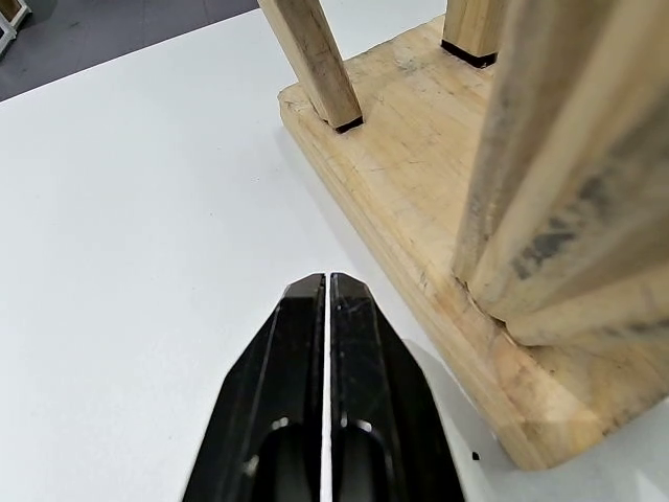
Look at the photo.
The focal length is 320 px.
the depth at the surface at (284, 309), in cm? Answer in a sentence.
The picture puts the surface at (284, 309) at a depth of 7.4 cm.
